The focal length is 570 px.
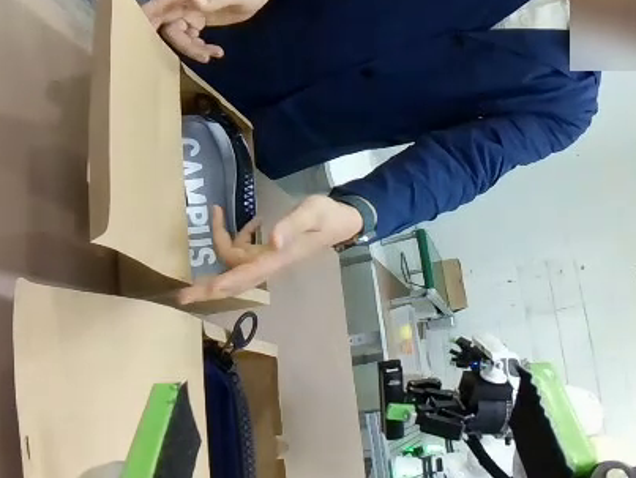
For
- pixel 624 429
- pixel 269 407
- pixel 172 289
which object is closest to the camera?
pixel 172 289

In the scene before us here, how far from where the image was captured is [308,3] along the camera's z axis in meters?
0.79

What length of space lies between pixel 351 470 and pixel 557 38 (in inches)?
34.81

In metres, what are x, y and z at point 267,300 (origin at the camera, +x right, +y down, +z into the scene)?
(-0.058, 0.071, 0.657)

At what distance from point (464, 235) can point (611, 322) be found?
116.3cm

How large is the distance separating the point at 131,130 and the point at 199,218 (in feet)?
0.53

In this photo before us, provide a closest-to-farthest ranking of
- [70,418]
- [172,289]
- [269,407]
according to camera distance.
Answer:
[70,418], [172,289], [269,407]

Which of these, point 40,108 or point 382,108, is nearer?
point 40,108

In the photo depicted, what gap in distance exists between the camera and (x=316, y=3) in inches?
30.78

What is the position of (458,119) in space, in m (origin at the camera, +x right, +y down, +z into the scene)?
(0.210, -0.179, 0.825)

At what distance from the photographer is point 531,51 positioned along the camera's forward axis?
73.4 cm

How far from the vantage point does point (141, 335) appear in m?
0.43

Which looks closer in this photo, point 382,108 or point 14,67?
point 14,67

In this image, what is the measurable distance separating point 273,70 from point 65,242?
18.71 inches

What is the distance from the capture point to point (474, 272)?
3.73 meters

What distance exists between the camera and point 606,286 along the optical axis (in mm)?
3420

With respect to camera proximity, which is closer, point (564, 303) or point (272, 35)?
point (272, 35)

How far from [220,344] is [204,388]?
7.2cm

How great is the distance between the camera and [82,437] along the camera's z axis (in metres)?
0.35

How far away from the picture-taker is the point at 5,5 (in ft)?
1.42

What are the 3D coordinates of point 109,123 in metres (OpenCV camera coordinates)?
(-0.142, -0.078, 0.368)

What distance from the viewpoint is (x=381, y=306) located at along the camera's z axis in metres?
2.19

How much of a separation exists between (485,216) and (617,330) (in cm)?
119.4
